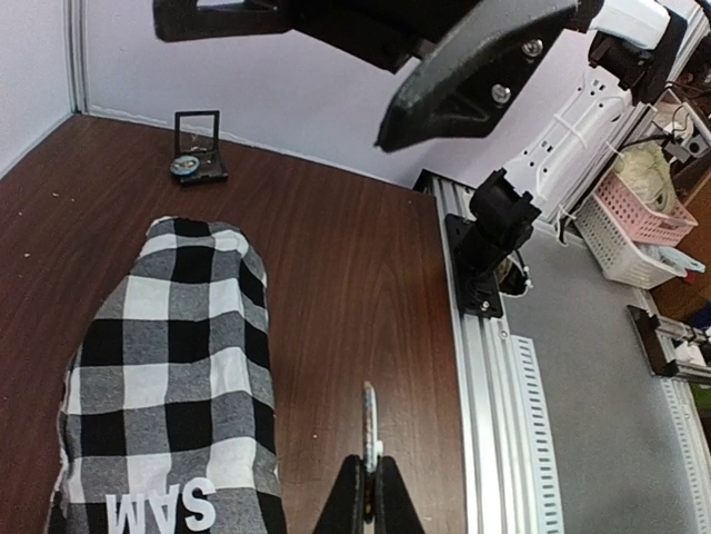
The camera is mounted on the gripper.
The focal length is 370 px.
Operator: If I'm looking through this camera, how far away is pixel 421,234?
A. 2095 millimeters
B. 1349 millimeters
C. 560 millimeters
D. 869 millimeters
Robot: C
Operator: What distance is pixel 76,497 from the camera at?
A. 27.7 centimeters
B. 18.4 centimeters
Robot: B
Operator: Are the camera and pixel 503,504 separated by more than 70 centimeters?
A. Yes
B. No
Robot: B
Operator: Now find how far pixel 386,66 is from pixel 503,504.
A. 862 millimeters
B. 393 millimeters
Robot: B
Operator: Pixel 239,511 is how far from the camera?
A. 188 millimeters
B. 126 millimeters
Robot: A
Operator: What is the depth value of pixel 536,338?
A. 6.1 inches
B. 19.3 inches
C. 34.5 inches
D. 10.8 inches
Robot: B
